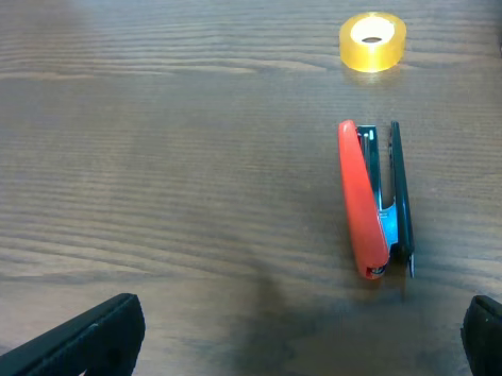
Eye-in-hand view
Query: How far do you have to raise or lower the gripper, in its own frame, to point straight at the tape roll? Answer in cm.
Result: 6.7 up
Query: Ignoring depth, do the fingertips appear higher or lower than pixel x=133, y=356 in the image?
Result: higher
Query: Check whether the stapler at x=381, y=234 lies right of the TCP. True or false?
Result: true
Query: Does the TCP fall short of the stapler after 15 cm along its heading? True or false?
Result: false
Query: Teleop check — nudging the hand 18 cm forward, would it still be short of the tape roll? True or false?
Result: true
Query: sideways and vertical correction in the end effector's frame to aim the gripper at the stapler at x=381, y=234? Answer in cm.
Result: 4.2 right, 2.5 down
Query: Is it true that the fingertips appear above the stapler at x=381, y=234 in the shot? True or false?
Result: false
